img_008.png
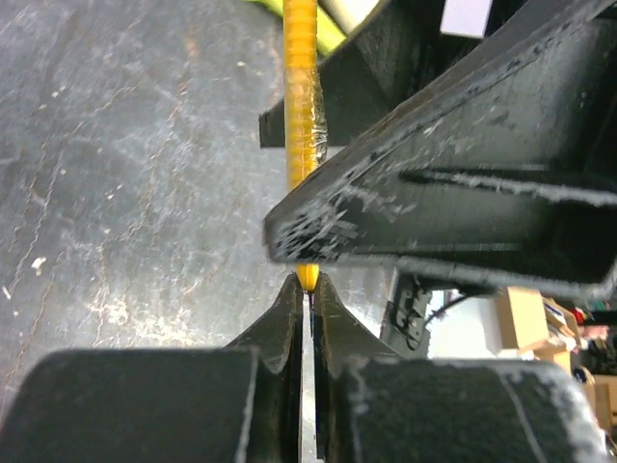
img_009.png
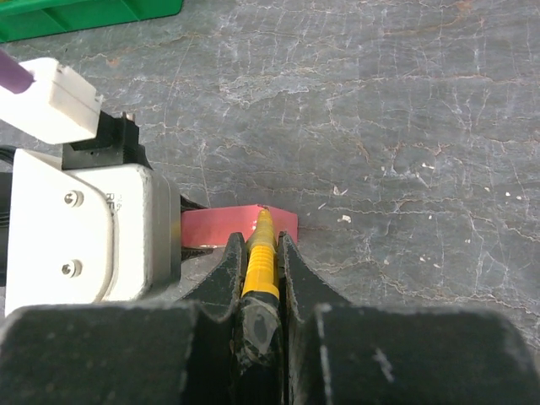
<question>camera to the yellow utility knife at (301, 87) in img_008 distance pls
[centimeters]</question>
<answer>That's 10.5 cm.</answer>
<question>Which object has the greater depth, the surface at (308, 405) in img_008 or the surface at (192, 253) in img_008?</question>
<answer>The surface at (192, 253) in img_008, I'd say.</answer>
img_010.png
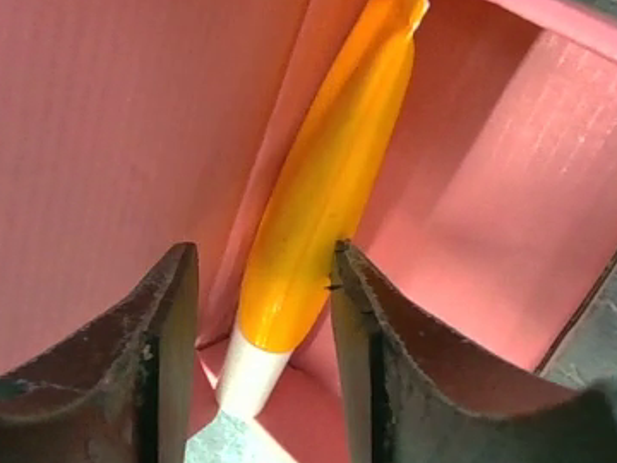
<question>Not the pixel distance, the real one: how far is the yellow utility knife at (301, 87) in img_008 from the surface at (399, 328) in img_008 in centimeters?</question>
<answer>It comes to 44.6 cm.</answer>
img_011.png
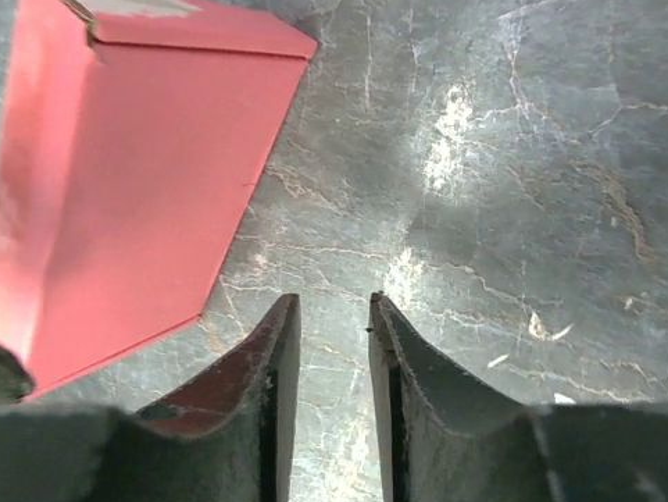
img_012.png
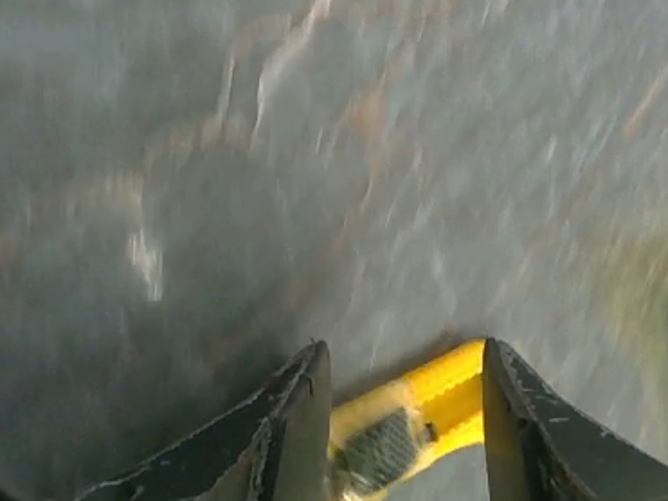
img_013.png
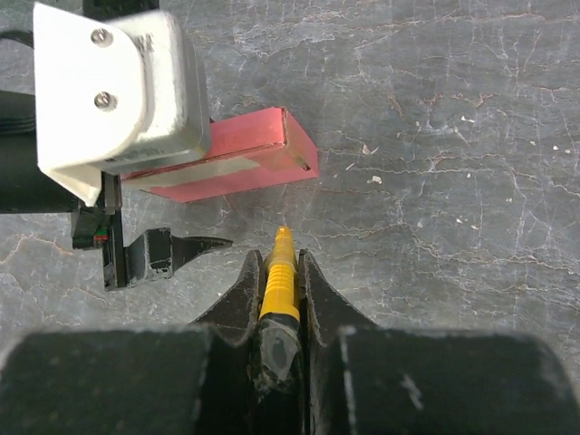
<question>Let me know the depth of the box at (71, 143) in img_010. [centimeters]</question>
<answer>Roughly 10.3 cm from the viewpoint.</answer>
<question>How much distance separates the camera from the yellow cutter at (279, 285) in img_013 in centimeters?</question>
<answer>10.2 cm from the camera.</answer>
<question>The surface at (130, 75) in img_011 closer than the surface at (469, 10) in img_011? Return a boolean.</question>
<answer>true</answer>
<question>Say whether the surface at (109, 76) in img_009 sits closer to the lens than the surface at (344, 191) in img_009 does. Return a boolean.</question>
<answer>false</answer>
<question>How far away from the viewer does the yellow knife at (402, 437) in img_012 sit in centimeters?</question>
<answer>The yellow knife at (402, 437) in img_012 sits about 16.5 cm away.</answer>
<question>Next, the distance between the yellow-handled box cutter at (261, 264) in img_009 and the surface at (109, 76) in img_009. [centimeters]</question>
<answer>Roughly 40.3 cm in a straight line.</answer>
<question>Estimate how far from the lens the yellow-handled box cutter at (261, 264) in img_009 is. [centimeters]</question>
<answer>The camera is 10.6 cm from the yellow-handled box cutter at (261, 264) in img_009.</answer>
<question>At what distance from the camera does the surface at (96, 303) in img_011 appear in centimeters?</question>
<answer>I'd estimate 16.5 cm.</answer>
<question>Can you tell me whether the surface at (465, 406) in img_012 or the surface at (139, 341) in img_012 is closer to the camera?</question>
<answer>The surface at (139, 341) in img_012 is the nearer one.</answer>
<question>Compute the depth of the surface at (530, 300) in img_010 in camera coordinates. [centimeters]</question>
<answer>It's 15.2 cm away.</answer>
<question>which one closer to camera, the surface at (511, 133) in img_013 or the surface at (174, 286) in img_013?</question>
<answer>The surface at (511, 133) in img_013 is in front.</answer>
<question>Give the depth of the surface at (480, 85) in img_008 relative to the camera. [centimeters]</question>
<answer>Estimated at 7.3 cm.</answer>
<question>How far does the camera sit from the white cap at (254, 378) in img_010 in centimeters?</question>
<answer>Somewhere near 16.9 cm.</answer>
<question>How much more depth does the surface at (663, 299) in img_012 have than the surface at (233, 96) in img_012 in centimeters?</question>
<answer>Approximately 23.7 cm.</answer>
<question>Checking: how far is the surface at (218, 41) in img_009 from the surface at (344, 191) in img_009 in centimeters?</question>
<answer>~22.5 cm</answer>
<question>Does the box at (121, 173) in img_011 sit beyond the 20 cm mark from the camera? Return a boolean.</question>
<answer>false</answer>
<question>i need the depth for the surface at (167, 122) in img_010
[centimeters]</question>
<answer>Looks like 11.7 cm.</answer>
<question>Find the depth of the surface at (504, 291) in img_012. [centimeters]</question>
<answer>Roughly 22.4 cm.</answer>
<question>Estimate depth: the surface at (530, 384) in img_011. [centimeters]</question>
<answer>16.8 cm.</answer>
